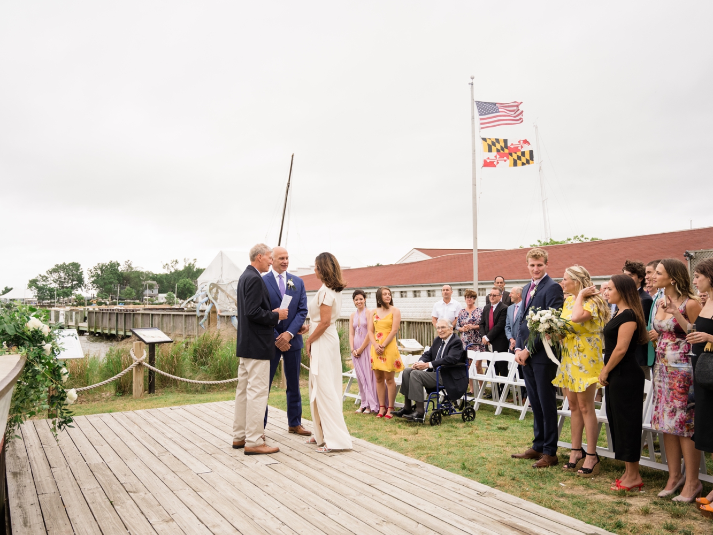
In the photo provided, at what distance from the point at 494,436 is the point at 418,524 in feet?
11.5

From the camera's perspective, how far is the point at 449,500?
403 centimetres

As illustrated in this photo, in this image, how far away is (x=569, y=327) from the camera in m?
5.18

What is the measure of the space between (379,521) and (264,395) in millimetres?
2158

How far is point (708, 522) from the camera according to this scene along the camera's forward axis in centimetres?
388

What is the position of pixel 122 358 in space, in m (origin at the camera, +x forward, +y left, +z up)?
(11.14, 5.10, -1.99)

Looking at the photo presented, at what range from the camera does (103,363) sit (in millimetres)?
11270

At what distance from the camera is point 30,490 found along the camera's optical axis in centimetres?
423

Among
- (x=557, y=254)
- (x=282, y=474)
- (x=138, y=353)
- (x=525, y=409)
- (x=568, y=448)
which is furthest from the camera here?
(x=557, y=254)

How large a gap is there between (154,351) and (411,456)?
23.1 ft

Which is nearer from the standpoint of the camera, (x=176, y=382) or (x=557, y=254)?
(x=176, y=382)

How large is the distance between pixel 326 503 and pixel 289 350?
246 cm

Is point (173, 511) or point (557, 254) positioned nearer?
point (173, 511)

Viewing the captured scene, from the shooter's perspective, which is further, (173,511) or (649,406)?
(649,406)

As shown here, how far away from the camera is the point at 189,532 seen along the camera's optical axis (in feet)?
11.2

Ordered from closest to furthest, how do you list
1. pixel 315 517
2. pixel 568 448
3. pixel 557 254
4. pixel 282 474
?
1. pixel 315 517
2. pixel 282 474
3. pixel 568 448
4. pixel 557 254

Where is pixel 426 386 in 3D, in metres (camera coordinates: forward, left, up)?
(7.65, -1.04, -1.76)

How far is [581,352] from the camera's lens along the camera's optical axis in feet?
17.0

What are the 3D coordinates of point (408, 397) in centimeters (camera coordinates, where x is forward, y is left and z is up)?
(766, -78, -193)

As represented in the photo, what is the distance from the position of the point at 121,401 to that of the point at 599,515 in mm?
8739

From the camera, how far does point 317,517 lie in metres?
3.71

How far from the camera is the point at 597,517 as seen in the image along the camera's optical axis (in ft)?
13.0

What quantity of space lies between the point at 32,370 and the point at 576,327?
196 inches
